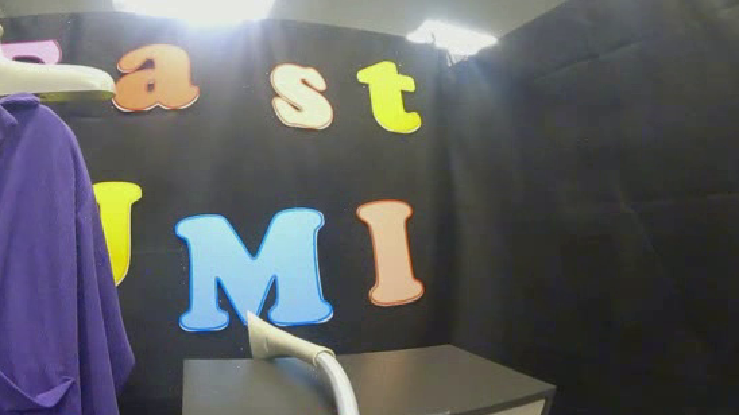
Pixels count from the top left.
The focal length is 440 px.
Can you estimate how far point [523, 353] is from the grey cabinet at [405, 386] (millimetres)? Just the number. 572
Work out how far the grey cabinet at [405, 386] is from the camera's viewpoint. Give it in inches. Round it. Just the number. 23
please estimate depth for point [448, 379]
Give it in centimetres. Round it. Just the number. 61
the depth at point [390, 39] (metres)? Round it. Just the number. 1.41
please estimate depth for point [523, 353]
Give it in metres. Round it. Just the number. 1.02
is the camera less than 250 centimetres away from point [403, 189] Yes.
